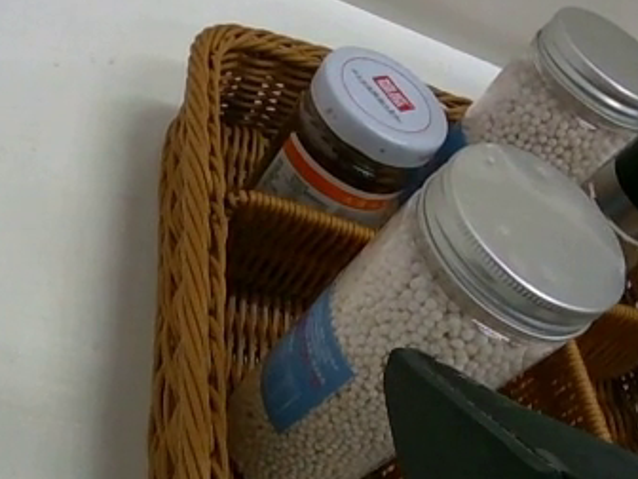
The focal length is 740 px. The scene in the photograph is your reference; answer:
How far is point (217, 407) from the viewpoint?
0.789 ft

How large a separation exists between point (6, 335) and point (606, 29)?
0.899 ft

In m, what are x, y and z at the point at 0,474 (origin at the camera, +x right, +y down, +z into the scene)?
(-0.112, 0.083, 0.244)

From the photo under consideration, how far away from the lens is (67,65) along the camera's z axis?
393mm

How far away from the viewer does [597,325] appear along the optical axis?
1.310 ft

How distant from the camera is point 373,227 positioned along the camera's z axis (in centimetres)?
34.6

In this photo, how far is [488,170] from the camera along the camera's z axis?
21.5cm

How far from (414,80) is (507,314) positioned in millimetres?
173

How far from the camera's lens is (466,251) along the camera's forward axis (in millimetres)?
196

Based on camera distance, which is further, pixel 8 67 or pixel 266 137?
pixel 266 137

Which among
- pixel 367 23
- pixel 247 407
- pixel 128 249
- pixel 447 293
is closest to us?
pixel 447 293

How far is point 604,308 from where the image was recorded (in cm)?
20.2

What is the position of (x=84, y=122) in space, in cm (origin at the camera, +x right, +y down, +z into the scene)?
(-12.1, -6.1, 37.3)

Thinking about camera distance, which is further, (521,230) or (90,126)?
(90,126)

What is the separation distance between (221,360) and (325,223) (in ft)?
0.297

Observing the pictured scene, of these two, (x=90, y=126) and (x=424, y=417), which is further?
(x=90, y=126)

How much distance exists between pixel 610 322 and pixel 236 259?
19.6 centimetres

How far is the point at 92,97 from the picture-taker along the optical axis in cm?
38.7

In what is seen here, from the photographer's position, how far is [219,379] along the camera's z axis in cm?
24.7

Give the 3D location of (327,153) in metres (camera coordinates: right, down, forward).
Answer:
(0.003, -0.036, 0.316)

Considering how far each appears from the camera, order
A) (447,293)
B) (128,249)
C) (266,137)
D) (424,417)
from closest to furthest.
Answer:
(424,417) → (447,293) → (128,249) → (266,137)

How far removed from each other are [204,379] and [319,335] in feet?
0.135

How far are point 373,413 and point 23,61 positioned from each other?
0.881ft
